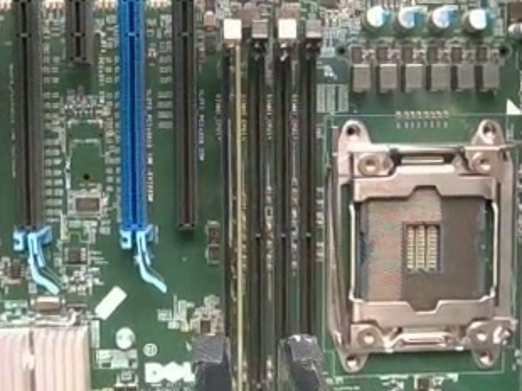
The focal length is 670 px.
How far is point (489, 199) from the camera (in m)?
0.27
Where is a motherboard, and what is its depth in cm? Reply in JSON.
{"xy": [245, 122], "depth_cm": 26.4}
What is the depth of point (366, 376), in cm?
27.3
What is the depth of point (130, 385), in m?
0.27
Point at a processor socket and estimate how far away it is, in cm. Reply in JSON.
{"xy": [420, 214], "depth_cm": 26.7}
